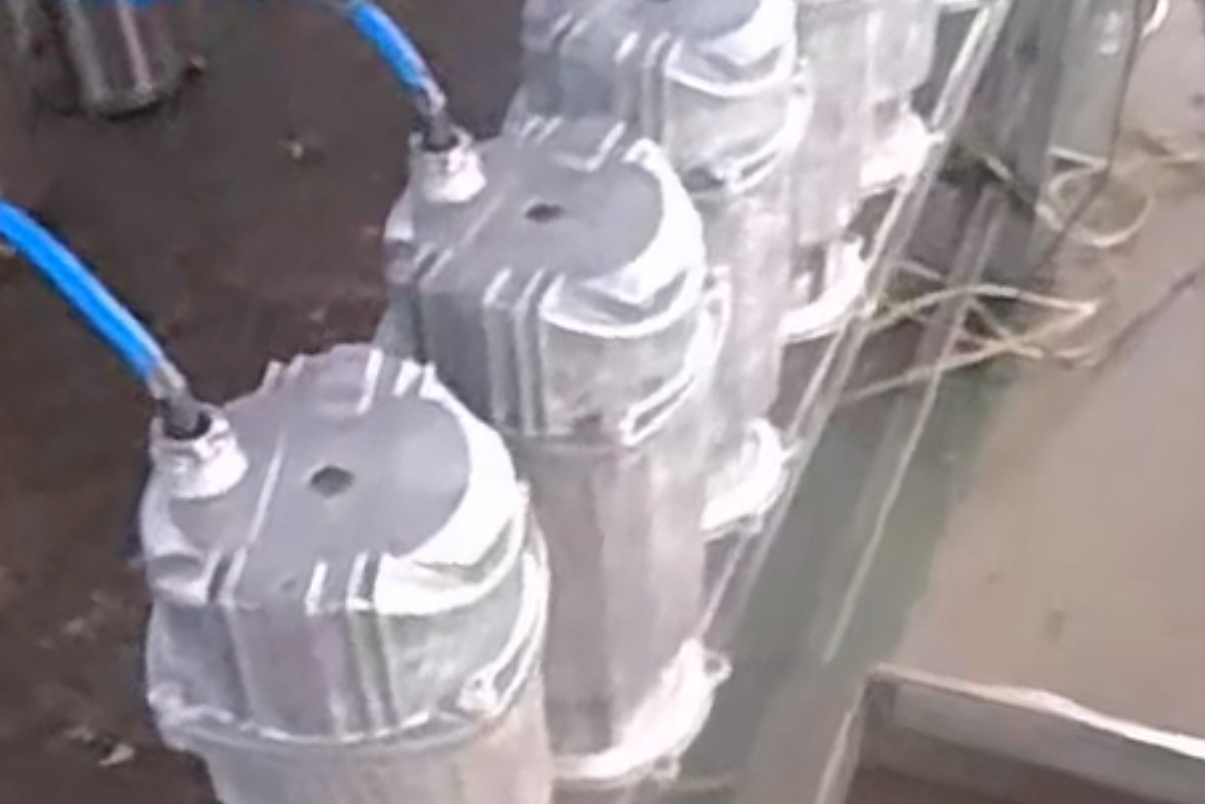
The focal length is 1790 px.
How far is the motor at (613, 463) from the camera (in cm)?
77.8
